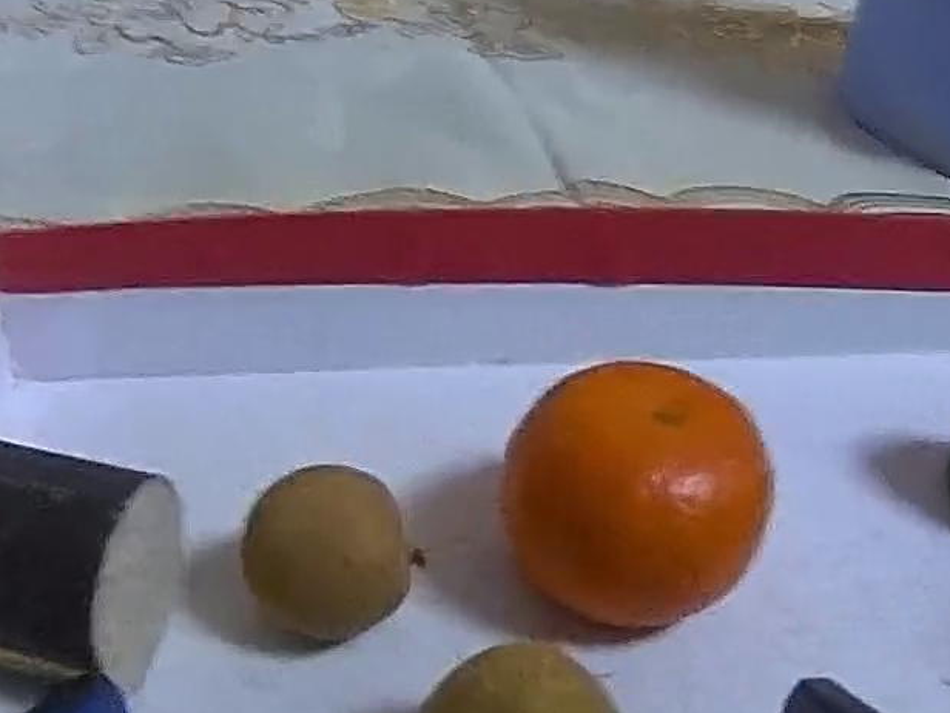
Compared with the right side of the image, does the left side show more or less of the large orange @ <633, 476>? -> less
Is the large orange @ <633, 476>'s pixel column index in the image higher than the dark cut cylinder @ <33, 559>'s? -> yes
If the dark cut cylinder @ <33, 559> were pushed a little toward the right edge of the frame, would it get farther from the centre? -> no
